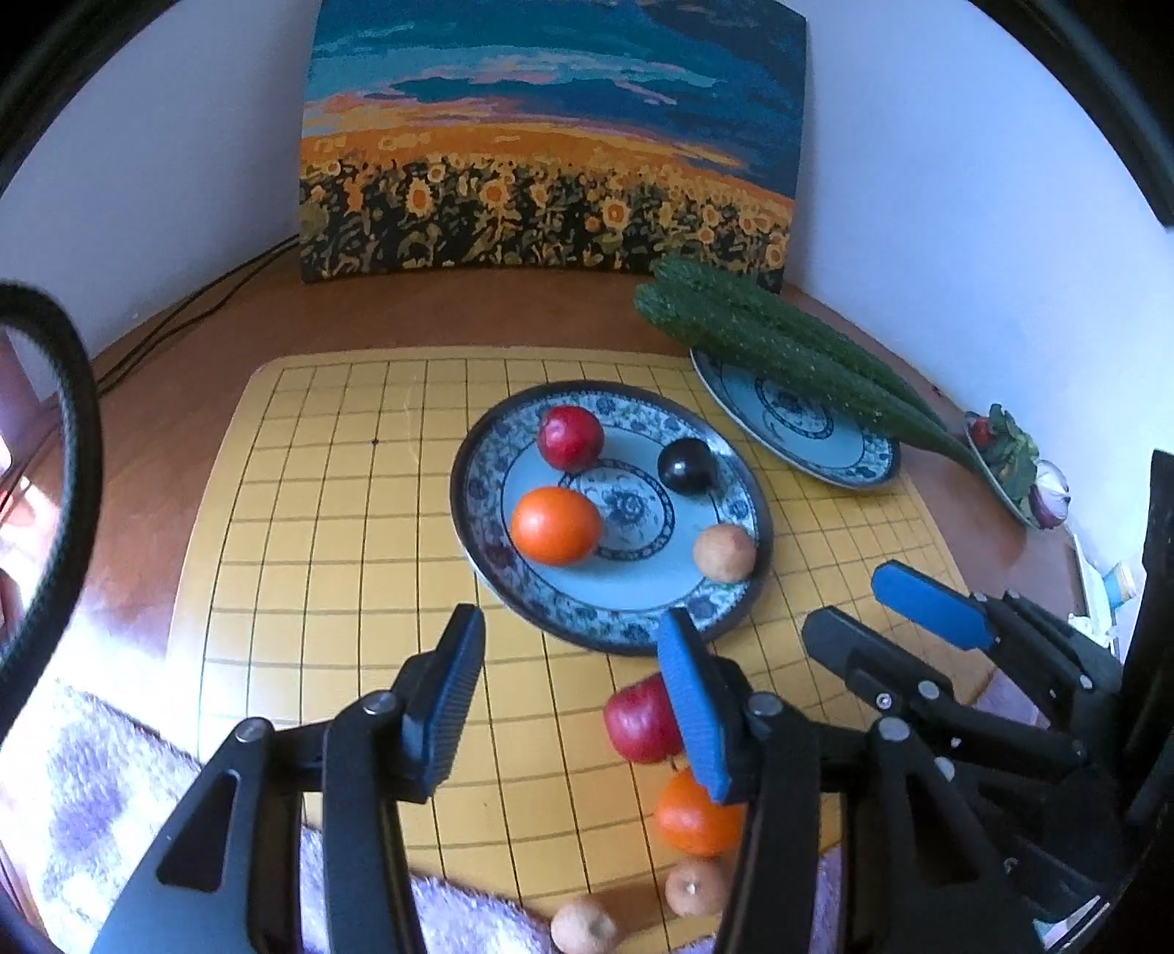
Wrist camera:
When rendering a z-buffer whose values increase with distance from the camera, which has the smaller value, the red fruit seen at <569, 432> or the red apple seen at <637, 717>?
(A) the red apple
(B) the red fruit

(A)

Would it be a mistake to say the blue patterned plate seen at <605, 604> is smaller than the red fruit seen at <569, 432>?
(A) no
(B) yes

(B)

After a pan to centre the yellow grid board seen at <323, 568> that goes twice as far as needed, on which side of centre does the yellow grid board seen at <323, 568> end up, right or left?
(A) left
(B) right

(B)

